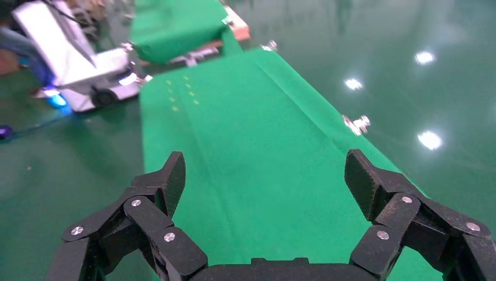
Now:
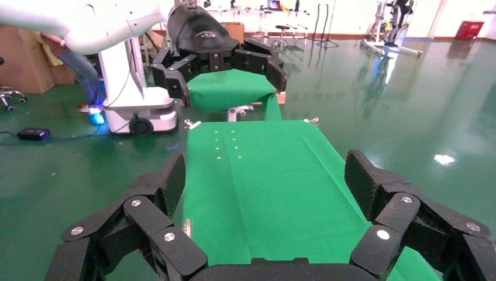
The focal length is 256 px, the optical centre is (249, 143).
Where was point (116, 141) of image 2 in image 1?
[83, 120]
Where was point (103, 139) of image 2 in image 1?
[70, 121]
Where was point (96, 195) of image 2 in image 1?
[77, 178]
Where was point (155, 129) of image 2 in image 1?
[119, 96]
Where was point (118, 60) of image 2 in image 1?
[49, 30]
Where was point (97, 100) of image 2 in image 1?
[49, 80]
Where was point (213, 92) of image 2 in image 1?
[162, 41]
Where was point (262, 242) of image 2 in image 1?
[228, 184]
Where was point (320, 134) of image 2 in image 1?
[280, 58]
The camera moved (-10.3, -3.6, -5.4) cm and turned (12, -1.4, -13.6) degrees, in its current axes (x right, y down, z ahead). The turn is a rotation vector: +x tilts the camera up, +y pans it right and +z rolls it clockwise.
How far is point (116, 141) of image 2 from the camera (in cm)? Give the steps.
In image 1: (83, 120)
Lens distortion: small
With the camera's turn undone = (83, 120) rotated by (-12, 1.4, 13.6) degrees = (97, 136)
Shift in x = 97 - 116 = -19 px
Pixels from centre = 97 - 249 = -152 px
Depth = (focal length * move right - pixels from centre * move ahead) / shift = (256 * (-10.3) - (-152) * (-5.4)) / (-19) = (-2636.8 - 820.8) / (-19) = -3457.6 / (-19) = 182.0 cm
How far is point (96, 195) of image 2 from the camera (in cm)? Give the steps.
In image 1: (77, 178)
Lens distortion: small
With the camera's turn undone = (77, 178) rotated by (-12, 1.4, 13.6) degrees = (70, 191)
Shift in x = 70 - 96 = -26 px
Pixels from centre = 70 - 249 = -179 px
Depth = (focal length * move right - pixels from centre * move ahead) / shift = (256 * (-10.3) - (-179) * (-5.4)) / (-26) = (-2636.8 - 966.6) / (-26) = -3603.4 / (-26) = 138.6 cm
